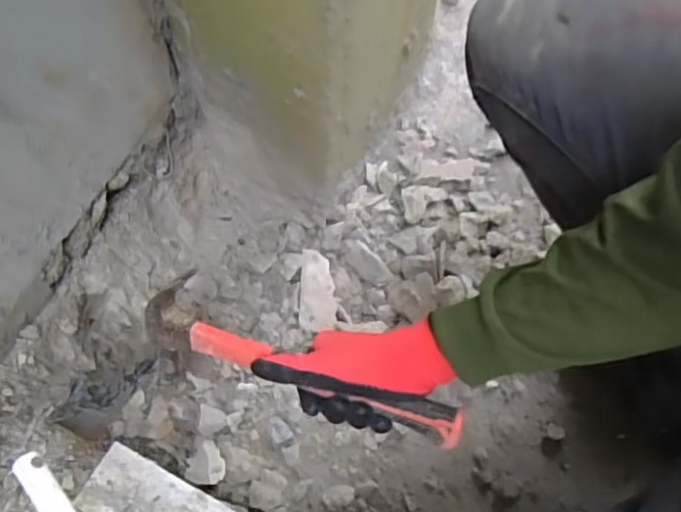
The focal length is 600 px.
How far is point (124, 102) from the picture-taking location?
59.1 cm

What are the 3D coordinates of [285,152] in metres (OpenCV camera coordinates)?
(-0.066, -0.118, 0.696)

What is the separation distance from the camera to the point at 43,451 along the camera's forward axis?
51.7 centimetres

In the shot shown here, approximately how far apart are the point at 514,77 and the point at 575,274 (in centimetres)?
15.6

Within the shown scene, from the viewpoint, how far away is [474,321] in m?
0.45

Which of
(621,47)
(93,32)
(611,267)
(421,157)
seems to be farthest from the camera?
(421,157)

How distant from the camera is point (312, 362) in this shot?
1.614ft

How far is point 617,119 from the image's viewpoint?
428 millimetres

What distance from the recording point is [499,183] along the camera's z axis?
833mm

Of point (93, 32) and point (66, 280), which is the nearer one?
point (93, 32)

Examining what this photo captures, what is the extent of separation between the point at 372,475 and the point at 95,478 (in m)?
0.29

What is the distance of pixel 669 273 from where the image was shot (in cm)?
35.8

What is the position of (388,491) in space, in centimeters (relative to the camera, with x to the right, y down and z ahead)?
(5.1, 25.8, 64.1)

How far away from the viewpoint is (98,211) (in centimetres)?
61.5

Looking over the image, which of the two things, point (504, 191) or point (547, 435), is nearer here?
point (547, 435)

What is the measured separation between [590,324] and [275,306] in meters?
0.41

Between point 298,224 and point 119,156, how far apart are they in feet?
0.77

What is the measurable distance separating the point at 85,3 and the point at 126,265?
0.899 feet

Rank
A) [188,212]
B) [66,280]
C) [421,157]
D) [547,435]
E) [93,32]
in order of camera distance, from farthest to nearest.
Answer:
[421,157]
[188,212]
[547,435]
[66,280]
[93,32]

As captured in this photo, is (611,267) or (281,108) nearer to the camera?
(611,267)

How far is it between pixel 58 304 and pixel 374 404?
339mm

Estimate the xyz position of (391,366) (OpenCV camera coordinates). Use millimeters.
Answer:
(39, 88, 470)

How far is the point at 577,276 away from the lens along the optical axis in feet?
1.28
